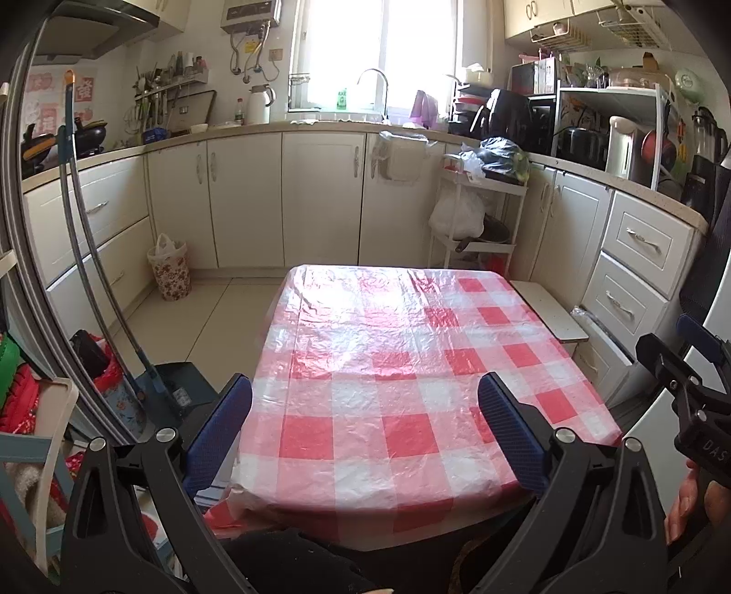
Could you check which is nearer to the camera, the floral waste basket at (170,270) or the white step stool at (548,311)?
1. the floral waste basket
2. the white step stool
2. the white step stool
Guess how far the low table at (411,329) is from the lens.
1. 44.4 cm
2. 89.2 cm
3. 22.1 cm
4. 11.0 cm
1. 44.4 cm
depth check: the dustpan at (178,384) beyond the spot at (132,257)?
1. Yes
2. No
2. No
Can you tell how far the spot at (245,233) is from the camera?
1. 125.3 cm
2. 191.5 cm
1. 125.3 cm
Find the real distance, not the image one, between the spot at (245,233) and the dustpan at (178,384).
1. 49.8 cm
2. 77.8 cm
2. 77.8 cm
